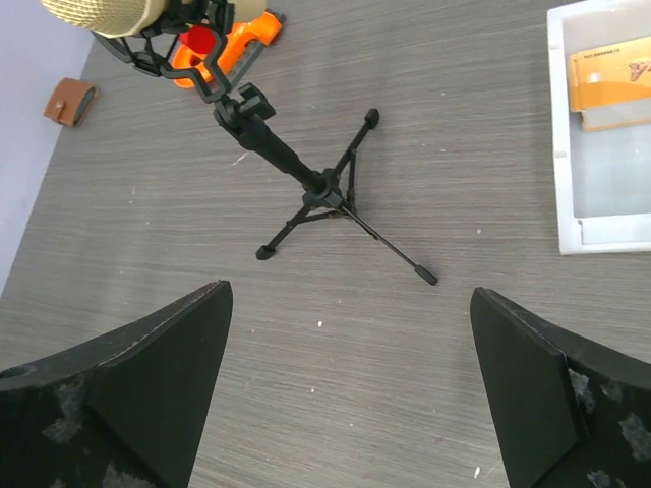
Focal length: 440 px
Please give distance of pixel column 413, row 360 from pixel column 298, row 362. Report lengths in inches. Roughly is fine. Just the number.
5
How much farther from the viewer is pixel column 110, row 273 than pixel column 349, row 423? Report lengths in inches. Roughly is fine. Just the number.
9
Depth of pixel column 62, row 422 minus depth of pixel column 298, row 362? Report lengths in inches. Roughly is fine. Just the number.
-14
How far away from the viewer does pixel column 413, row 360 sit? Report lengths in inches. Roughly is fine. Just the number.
15
